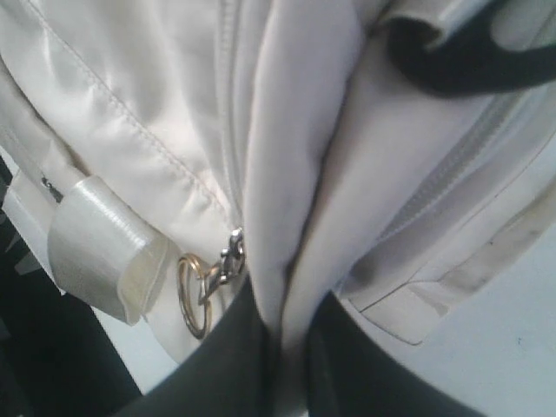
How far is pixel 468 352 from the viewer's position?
245mm

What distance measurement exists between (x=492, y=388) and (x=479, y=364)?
0.54 inches

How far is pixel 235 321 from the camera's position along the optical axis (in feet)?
0.29

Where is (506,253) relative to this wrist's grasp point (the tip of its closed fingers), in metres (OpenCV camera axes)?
(0.119, 0.000, 0.107)

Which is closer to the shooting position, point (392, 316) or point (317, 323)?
point (317, 323)

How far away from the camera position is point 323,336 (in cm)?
8.2

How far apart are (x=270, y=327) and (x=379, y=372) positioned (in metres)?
0.03

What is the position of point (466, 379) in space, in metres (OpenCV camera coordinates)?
(0.107, 0.107, 0.244)

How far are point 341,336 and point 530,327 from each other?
21.0 cm

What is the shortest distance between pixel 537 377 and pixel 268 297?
0.21 meters

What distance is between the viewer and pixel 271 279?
0.317 feet

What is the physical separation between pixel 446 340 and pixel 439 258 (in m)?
0.06

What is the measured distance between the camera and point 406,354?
0.25 metres

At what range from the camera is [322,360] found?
0.07 metres

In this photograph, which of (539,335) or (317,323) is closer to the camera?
(317,323)

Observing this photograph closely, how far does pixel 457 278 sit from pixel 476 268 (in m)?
0.01

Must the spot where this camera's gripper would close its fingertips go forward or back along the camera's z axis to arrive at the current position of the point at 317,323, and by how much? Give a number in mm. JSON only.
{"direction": "back", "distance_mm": 34}

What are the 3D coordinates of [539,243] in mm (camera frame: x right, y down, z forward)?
(139, 29, 229)

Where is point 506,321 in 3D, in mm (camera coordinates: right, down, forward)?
(129, 74, 243)

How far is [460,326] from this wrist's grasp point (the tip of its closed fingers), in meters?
0.17

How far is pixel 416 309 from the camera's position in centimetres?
23.5

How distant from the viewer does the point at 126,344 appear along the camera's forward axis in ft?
1.01

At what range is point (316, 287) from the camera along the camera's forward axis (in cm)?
9.6
